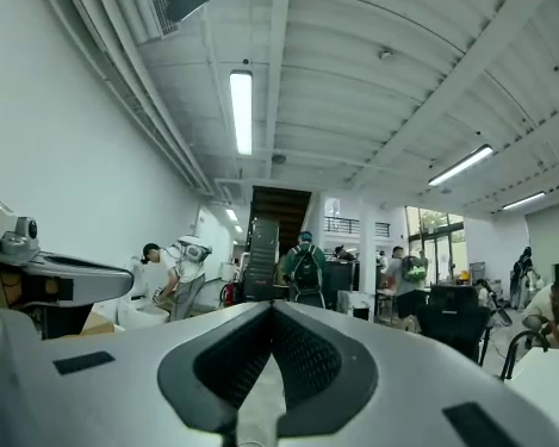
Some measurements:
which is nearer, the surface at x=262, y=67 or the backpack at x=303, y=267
The surface at x=262, y=67

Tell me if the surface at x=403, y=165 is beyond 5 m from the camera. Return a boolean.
False

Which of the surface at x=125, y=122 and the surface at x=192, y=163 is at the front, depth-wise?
The surface at x=125, y=122

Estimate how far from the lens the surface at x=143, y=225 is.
2.11 m

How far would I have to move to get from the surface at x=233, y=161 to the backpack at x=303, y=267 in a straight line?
2.18 m

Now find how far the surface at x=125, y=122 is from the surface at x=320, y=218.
3.35 m

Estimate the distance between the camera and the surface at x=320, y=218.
3.41 m

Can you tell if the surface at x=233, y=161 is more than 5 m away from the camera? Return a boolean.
False

